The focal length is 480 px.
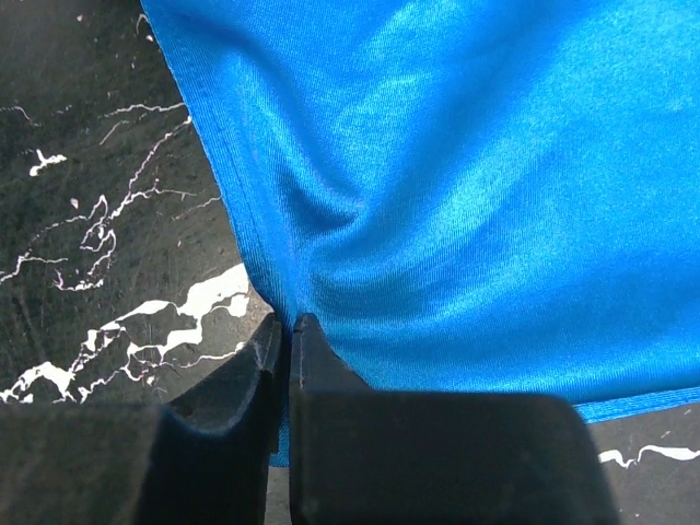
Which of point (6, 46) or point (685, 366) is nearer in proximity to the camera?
point (685, 366)

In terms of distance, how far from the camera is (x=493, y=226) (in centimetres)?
15.1

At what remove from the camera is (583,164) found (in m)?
0.15

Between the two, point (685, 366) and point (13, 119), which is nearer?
point (685, 366)

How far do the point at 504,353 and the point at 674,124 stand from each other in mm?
84

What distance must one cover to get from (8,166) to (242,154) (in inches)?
3.76

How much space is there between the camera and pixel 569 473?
3.1 centimetres

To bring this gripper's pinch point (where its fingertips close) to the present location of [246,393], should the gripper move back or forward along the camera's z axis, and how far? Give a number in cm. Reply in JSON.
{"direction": "back", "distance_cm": 6.7}

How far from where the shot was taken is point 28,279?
171mm

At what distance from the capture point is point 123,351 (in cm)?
16.8

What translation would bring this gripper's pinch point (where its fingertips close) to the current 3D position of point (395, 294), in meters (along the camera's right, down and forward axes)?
(0.034, -0.009, 0.005)

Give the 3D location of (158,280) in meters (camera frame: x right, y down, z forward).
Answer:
(-0.070, 0.007, 0.166)

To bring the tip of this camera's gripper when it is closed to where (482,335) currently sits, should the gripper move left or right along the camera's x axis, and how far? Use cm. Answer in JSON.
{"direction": "right", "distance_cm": 6.1}

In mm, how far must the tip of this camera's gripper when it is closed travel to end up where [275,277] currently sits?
18

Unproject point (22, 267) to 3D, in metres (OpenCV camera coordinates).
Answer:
(-0.126, 0.002, 0.172)

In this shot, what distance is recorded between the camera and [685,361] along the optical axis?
14.9 centimetres

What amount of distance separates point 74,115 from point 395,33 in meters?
0.12

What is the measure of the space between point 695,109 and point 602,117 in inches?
0.99

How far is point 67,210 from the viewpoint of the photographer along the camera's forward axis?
0.555 ft

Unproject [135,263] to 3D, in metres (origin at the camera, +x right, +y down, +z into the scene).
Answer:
(-0.079, 0.000, 0.167)

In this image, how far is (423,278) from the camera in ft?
0.50

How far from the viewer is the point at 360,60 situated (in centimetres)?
15.4

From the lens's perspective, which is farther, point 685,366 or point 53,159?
point 53,159

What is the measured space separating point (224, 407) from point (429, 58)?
4.92 inches
